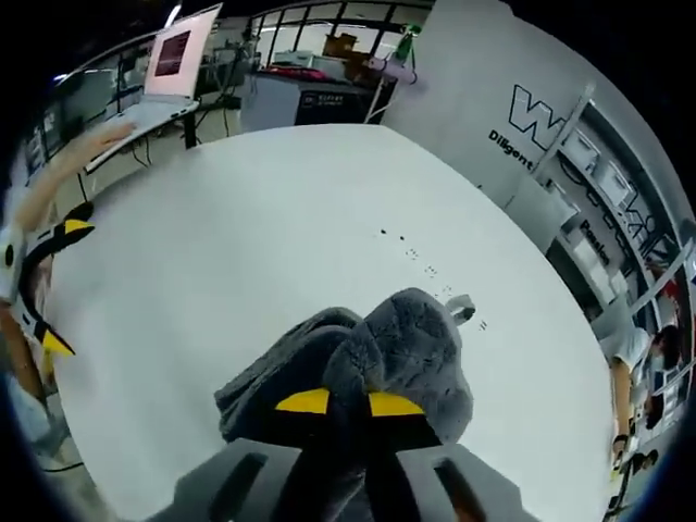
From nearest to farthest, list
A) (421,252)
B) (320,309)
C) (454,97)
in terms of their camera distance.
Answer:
(320,309)
(421,252)
(454,97)

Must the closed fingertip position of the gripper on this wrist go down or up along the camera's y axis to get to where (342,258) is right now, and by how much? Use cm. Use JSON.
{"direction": "up", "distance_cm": 8.2}

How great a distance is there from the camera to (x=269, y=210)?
336 mm

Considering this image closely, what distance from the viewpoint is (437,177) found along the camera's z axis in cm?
60.4

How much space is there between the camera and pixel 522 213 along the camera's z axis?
3.291 ft

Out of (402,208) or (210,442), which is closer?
(210,442)

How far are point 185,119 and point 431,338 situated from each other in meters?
0.700

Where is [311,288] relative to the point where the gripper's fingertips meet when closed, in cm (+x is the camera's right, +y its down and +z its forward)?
(-5.7, -4.2, 14.9)

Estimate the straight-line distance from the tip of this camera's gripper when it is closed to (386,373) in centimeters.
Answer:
2.4

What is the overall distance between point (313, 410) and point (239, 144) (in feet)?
1.931

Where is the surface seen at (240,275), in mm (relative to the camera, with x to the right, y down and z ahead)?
(-133, -2, 259)

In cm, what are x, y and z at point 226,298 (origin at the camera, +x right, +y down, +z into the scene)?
(-14.1, 2.4, 23.7)

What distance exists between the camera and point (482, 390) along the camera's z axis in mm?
250

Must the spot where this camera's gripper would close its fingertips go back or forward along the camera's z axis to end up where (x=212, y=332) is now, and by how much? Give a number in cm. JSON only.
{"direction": "forward", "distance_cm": 8.3}

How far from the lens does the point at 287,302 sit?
0.844ft

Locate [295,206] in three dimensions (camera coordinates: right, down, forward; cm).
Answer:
(-8.9, -11.7, 35.6)

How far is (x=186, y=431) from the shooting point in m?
0.142

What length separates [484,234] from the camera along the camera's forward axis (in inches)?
19.30

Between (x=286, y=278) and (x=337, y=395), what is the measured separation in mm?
198

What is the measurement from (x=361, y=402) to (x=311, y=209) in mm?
323

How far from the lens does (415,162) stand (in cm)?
62.6

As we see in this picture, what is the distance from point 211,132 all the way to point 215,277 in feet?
8.964

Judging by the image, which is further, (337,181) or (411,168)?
(411,168)

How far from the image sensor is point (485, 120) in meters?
1.513

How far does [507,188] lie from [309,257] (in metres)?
2.322

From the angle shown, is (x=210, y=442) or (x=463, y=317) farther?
(x=463, y=317)

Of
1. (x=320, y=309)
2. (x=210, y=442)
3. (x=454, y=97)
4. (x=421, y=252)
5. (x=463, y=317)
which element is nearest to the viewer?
(x=210, y=442)
